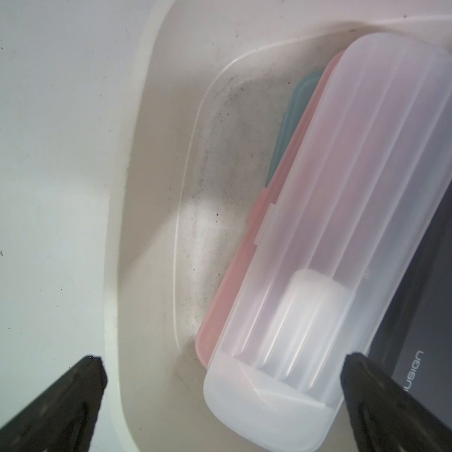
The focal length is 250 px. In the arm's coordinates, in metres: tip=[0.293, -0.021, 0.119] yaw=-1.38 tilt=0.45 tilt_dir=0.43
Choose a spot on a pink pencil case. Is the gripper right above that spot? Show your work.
Pink pencil case: at (211, 327)
Spot straight below the gripper: (235, 314)
Error right in the image ≈ -0.016 m
Error up in the image ≈ -0.012 m
Image right, in the arm's axes = (cos(yaw), sin(yaw)) = (cos(-1.38), sin(-1.38)) = (0.190, -0.982)
Image up, in the arm's axes = (-sin(yaw), cos(yaw)) = (0.982, 0.190)
Move = error right × image right + error up × image up = -0.016 × (0.190, -0.982) + (-0.012) × (0.982, 0.190) = (-0.015, 0.013) m
New position = tip + move = (0.293, -0.021) + (-0.015, 0.013) = (0.278, -0.008) m
Distance to move = √((-0.015)² + 0.013²) = 0.01985 m
Lined up (within 0.02 m)? 0.01985 < 0.02, so yes
